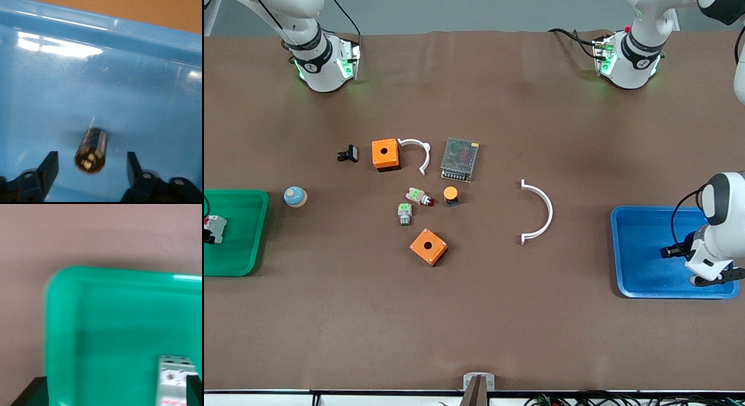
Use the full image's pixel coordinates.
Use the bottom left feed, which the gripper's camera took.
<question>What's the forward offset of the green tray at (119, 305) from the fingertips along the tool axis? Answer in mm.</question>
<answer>Roughly 118mm ahead of the tips.</answer>
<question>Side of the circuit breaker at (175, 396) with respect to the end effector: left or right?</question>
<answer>Going by the photo, right.</answer>
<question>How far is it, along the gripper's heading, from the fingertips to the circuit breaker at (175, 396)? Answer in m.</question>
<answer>Approximately 0.058m.</answer>
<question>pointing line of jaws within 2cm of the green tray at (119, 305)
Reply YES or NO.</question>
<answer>NO</answer>
